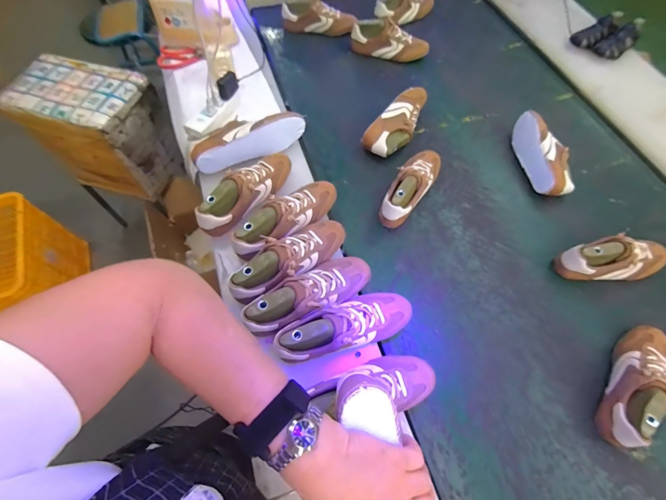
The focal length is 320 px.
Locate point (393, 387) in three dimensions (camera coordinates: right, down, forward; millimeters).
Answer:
(92, 207, 479)

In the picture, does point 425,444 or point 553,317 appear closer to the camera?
point 425,444

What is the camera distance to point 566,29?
100.8 cm

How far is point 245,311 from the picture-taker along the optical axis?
0.504m

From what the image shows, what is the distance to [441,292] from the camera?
2.145 ft

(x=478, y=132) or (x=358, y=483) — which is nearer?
(x=358, y=483)

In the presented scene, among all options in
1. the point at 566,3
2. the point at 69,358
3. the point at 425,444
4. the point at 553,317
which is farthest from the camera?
the point at 566,3

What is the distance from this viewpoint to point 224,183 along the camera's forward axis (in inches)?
23.59

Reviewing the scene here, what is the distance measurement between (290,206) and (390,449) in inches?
16.72

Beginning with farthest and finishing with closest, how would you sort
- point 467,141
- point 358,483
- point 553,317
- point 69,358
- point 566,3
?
point 566,3 > point 467,141 > point 553,317 > point 358,483 > point 69,358

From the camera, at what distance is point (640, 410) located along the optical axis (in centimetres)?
51.3

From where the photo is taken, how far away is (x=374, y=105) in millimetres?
896

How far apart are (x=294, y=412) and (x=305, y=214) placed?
413 millimetres

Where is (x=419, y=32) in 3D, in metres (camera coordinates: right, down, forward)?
(0.288, -0.724, 1.057)

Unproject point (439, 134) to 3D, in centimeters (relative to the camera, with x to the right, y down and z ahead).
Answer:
(29.0, -31.4, 86.5)

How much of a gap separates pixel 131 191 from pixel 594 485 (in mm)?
1527

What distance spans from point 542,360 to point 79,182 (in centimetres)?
157.0

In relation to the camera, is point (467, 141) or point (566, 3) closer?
point (467, 141)

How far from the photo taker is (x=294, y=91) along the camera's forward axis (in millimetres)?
905

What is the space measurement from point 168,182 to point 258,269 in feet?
3.155

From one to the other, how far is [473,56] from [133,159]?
3.833 feet

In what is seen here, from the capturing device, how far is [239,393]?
10.18 inches

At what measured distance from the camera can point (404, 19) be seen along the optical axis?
1076 millimetres
